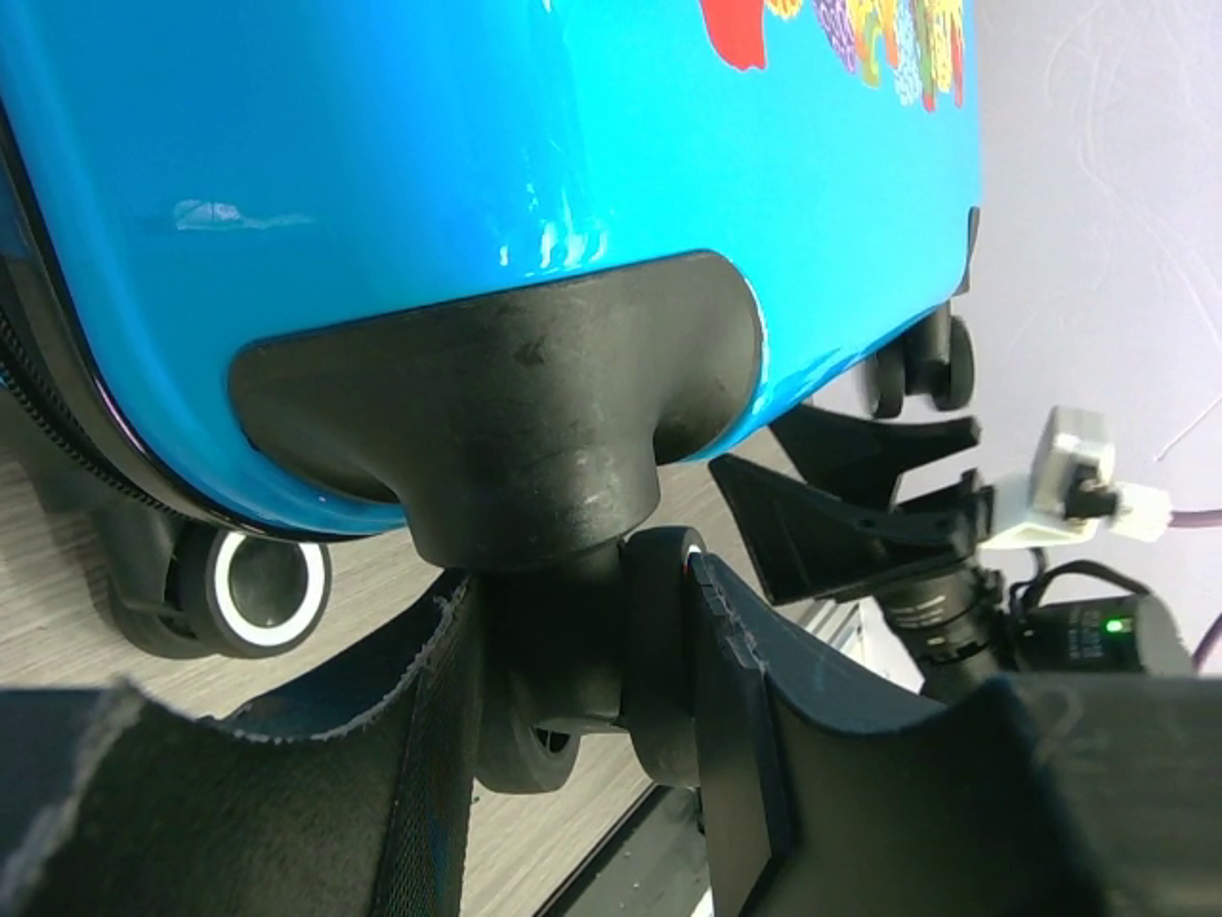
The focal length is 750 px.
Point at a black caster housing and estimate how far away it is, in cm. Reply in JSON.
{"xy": [516, 440], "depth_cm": 11.0}
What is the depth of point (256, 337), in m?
0.110
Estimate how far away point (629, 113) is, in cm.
11.4
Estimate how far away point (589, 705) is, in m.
0.130
